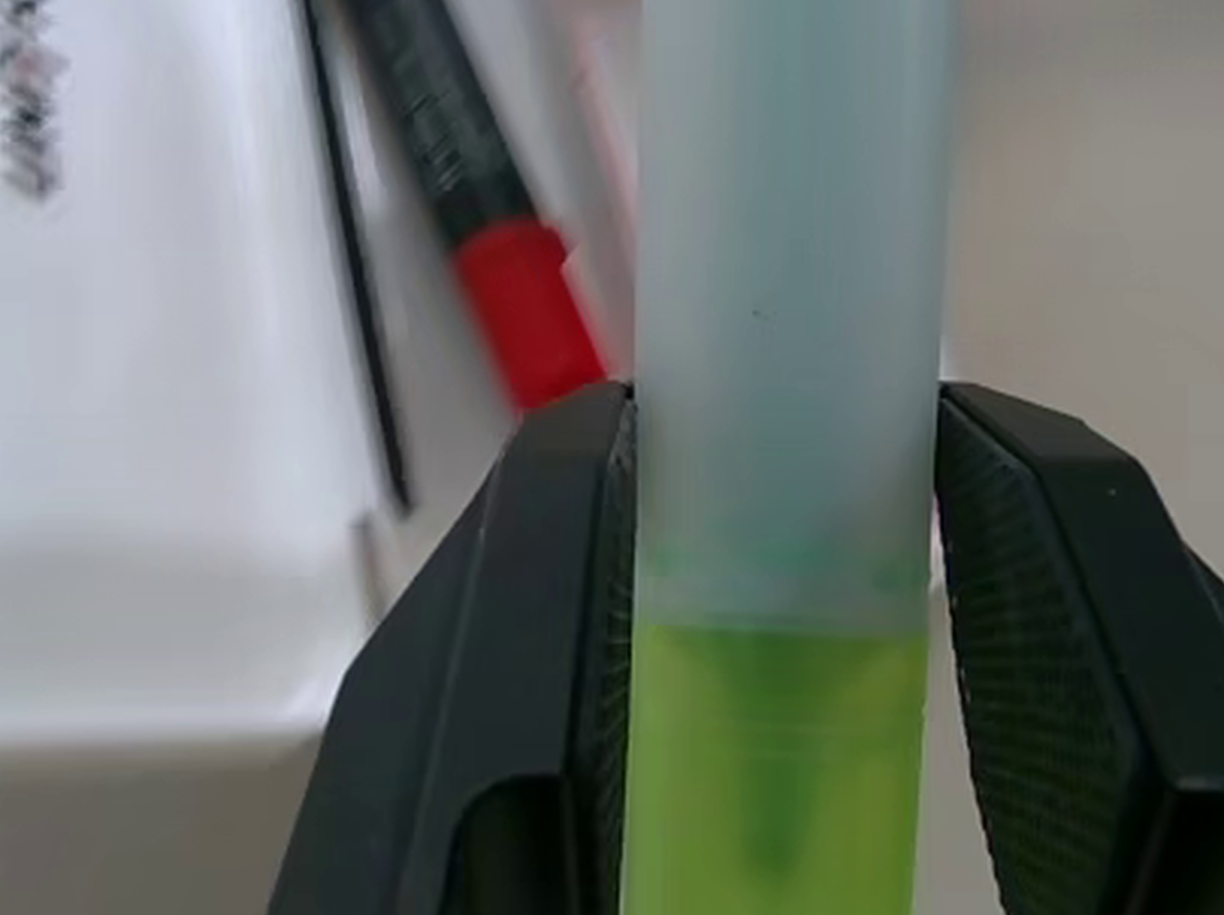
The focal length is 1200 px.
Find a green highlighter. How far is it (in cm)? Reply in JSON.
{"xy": [784, 397], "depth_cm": 9.8}
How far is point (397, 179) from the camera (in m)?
0.207
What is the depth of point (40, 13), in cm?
16.9
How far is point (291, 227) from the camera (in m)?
0.192
